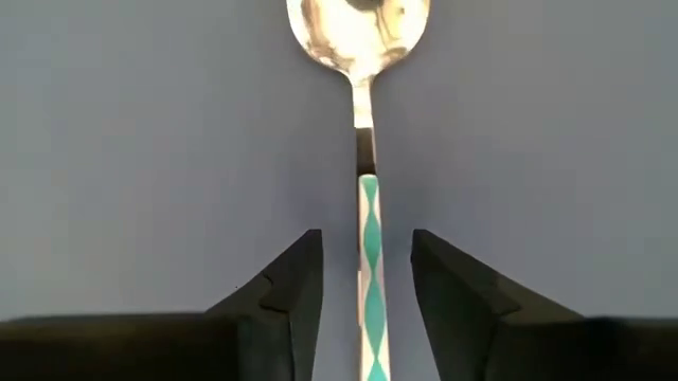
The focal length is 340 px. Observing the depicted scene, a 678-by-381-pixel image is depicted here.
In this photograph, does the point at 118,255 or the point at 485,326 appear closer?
the point at 485,326

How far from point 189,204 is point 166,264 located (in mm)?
27

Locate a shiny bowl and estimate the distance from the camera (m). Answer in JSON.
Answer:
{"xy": [359, 33], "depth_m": 0.102}

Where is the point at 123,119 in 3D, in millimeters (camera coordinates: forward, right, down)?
(118, -73, -25)

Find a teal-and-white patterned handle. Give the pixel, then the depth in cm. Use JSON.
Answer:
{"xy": [370, 227], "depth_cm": 11.6}

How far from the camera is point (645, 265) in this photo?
0.12 m

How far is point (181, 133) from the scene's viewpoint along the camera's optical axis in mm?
118

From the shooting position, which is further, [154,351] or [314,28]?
[314,28]

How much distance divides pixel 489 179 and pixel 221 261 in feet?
0.33

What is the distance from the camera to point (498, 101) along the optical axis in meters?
0.11

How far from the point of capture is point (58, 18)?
110 millimetres

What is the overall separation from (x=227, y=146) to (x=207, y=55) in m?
0.03

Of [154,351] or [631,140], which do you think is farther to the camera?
[631,140]

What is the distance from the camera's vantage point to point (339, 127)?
11.4cm

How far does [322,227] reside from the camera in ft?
0.41

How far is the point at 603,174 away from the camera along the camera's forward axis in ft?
0.37

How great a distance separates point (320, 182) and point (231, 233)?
3.8 centimetres

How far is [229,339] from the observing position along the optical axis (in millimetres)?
35

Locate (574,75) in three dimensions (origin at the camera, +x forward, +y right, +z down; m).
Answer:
(0.106, 0.073, -0.036)
